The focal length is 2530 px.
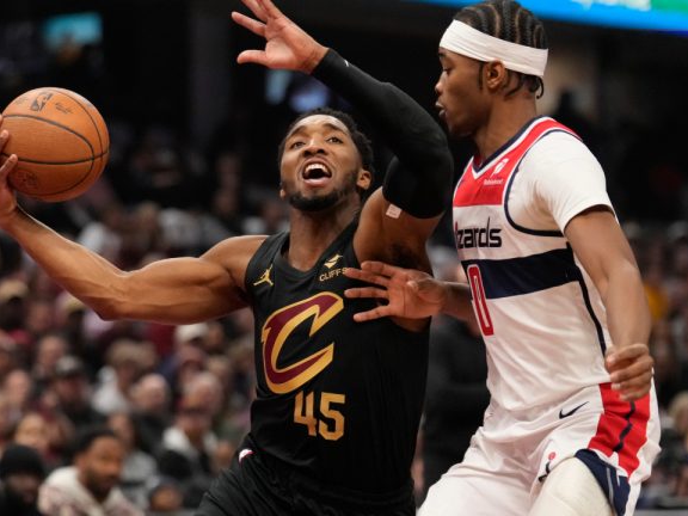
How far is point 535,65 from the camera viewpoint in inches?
324

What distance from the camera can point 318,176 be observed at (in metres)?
8.93

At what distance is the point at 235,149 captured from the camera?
28.3 meters

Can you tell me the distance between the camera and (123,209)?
24673 millimetres

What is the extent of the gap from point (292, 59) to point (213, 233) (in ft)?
55.0

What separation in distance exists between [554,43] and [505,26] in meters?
22.8

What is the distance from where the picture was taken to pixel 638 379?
22.4 feet

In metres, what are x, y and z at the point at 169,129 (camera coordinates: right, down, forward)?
(-1.99, -1.46, 28.73)

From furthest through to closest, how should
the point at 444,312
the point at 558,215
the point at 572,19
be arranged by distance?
the point at 572,19
the point at 444,312
the point at 558,215

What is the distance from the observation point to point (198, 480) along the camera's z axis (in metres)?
17.1

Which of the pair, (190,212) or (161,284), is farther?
(190,212)

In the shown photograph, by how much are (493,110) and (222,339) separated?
13952 mm

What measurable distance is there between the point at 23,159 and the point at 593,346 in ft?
6.92

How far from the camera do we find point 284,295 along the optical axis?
8921 millimetres

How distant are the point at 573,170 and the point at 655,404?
2.74 feet

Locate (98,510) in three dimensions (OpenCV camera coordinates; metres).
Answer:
(-1.42, 1.46, 14.62)

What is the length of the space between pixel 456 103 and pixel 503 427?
1061 mm

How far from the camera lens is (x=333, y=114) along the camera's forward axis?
9345 millimetres

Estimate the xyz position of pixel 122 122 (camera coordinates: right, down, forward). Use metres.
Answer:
(-2.44, -1.49, 27.86)

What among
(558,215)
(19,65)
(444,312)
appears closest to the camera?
(558,215)

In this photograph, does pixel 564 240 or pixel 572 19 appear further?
pixel 572 19

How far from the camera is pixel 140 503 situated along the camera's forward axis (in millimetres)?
16555

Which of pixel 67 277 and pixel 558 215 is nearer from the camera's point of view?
pixel 558 215
